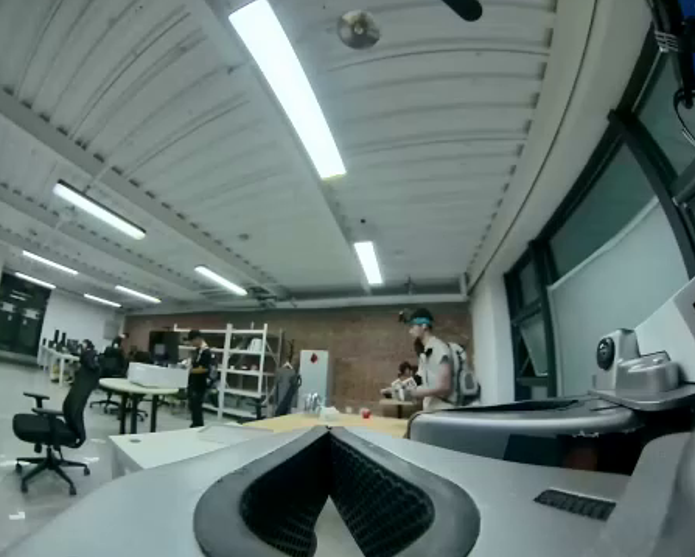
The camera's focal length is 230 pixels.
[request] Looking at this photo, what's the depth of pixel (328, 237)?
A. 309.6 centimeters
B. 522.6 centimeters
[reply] A
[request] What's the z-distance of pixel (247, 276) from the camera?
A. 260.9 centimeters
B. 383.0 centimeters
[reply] B
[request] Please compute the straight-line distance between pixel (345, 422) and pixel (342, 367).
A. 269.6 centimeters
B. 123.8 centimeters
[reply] A
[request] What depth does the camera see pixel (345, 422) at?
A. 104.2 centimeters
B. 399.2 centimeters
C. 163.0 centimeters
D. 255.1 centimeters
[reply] C
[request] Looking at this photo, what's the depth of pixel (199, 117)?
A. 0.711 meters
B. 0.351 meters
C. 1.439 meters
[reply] C
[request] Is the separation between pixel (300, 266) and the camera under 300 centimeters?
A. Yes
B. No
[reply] B
